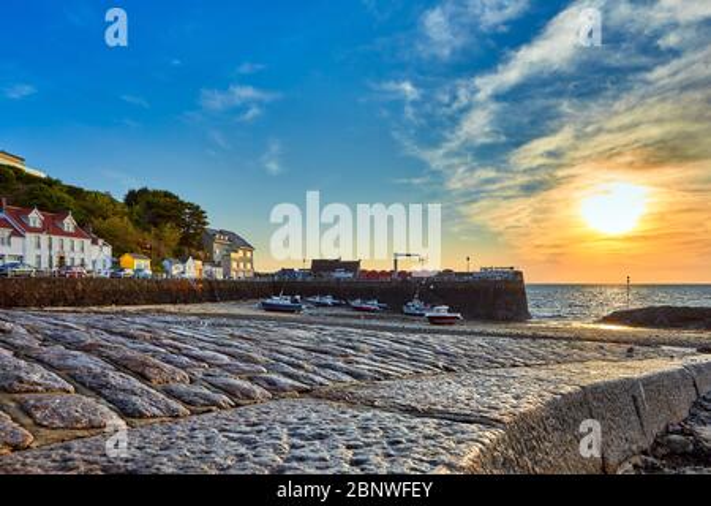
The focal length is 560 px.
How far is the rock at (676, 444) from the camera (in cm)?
489.5
